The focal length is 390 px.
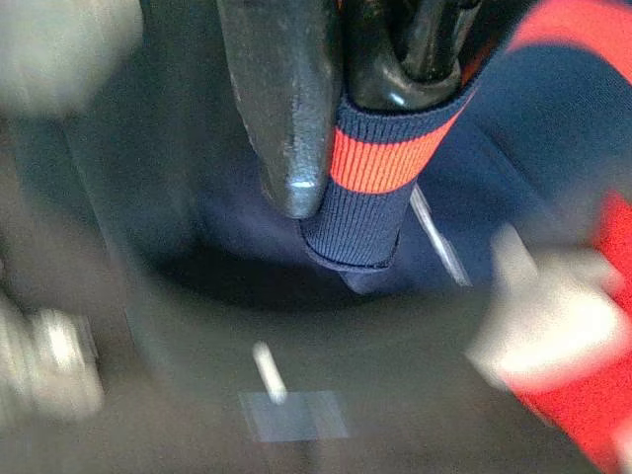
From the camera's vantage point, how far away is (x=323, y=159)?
0.07 meters

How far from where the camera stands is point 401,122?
59 mm

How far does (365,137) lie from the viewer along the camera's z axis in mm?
61

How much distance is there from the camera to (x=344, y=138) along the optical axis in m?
0.06

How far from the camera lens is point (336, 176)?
7.0 centimetres
